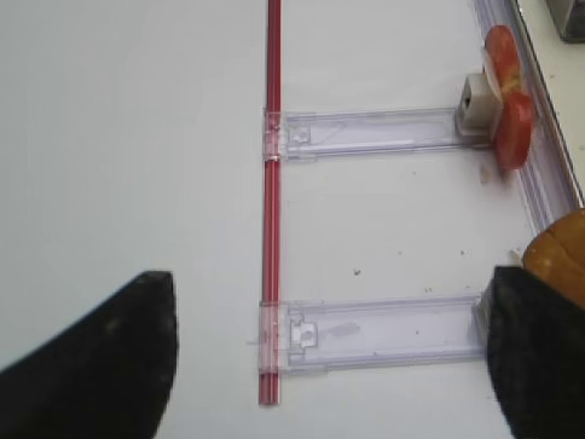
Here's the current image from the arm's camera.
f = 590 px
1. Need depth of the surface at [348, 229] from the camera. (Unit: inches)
14.4
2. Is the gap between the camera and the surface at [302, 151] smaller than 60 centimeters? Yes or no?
Yes.
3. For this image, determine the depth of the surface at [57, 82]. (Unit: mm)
447
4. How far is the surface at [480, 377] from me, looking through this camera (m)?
0.318
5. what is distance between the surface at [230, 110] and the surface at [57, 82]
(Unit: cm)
13.4
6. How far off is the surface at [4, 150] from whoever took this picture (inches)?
16.5
